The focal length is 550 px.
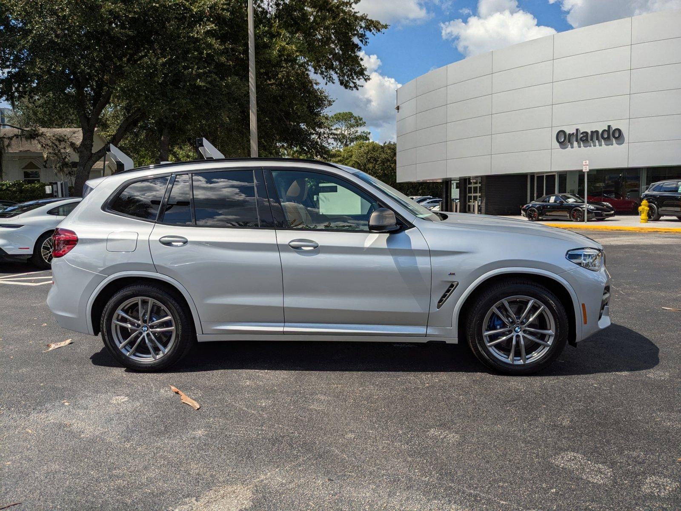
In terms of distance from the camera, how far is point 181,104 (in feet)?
55.5

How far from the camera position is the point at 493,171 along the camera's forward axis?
123 ft

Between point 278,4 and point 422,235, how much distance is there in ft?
66.4

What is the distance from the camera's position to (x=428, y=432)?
3.37 meters

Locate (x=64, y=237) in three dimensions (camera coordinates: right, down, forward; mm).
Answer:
(-2319, -148, 4590)

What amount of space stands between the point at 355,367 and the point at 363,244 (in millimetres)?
1104

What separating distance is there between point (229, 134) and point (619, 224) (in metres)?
16.6

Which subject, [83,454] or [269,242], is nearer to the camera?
[83,454]

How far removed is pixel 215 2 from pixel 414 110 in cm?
2877

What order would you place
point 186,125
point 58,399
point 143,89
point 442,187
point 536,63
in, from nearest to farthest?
point 58,399 < point 143,89 < point 186,125 < point 536,63 < point 442,187

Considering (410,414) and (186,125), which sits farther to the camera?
(186,125)

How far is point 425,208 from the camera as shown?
518 cm

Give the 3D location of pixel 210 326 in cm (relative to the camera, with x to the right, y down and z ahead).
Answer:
(-107, 59, 449)

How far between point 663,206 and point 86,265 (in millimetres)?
23809

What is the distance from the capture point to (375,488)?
108 inches

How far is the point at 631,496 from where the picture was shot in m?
2.64

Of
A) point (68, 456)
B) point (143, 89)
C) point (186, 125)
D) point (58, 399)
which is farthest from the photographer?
point (186, 125)

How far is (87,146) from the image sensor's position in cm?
2045

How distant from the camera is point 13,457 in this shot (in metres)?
3.12

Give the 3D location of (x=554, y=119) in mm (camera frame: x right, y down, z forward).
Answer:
(13184, -8392, 33656)

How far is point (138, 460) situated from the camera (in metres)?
3.08

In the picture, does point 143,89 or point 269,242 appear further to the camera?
point 143,89

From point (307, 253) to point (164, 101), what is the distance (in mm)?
14443
